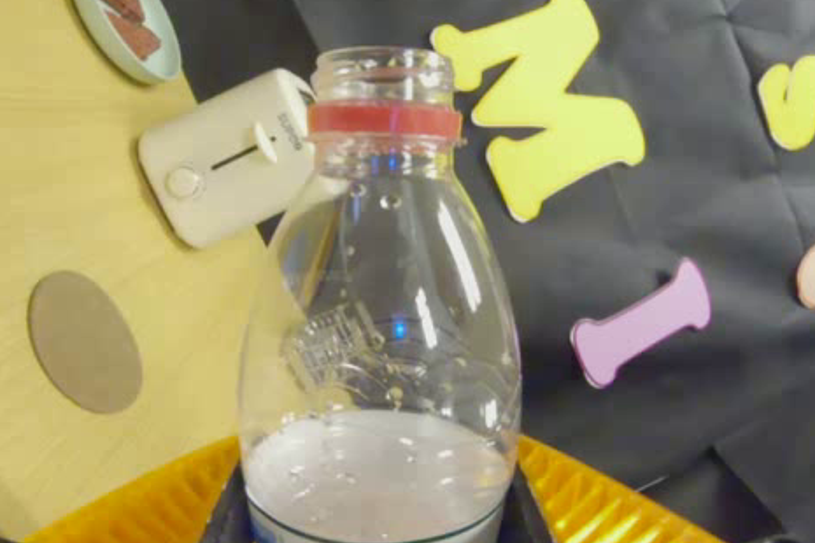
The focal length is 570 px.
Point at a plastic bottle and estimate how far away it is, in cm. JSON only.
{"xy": [381, 340], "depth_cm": 9.5}
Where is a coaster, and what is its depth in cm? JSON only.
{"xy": [76, 326], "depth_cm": 30.2}
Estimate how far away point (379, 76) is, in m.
0.100
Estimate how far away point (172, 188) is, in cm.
45.6
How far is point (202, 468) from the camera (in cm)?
11.5
